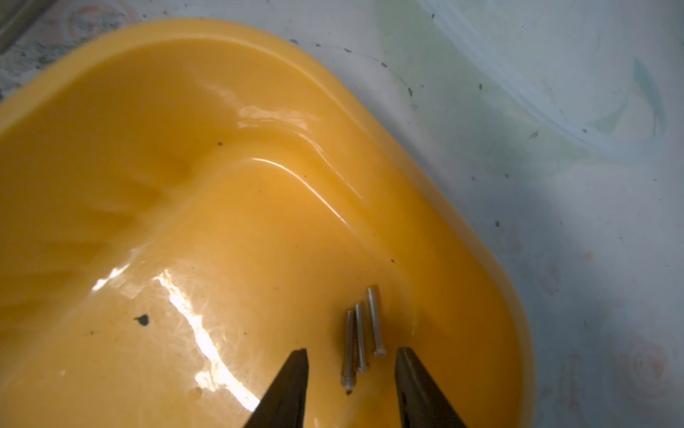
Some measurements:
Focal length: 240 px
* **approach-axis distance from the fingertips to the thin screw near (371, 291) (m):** 0.038
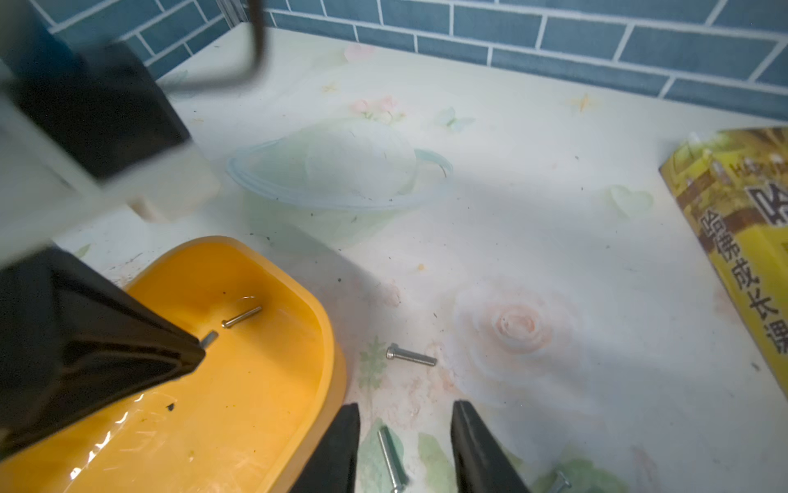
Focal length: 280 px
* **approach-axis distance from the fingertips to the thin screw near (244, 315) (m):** 0.128
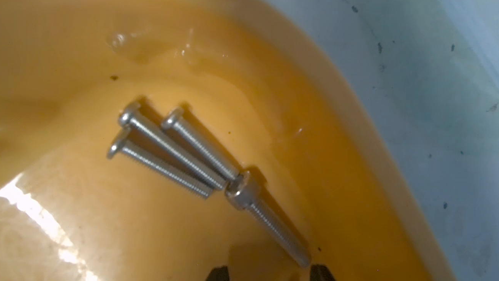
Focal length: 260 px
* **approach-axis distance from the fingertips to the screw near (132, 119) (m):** 0.018
